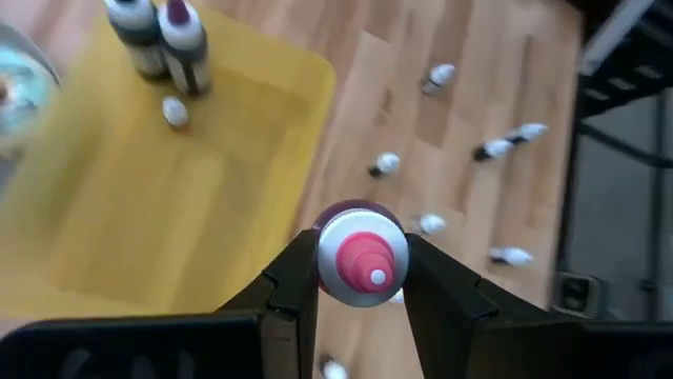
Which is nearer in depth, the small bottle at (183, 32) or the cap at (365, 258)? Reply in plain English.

The cap is in front.

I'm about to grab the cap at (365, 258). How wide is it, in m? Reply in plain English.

About 0.016 m across.

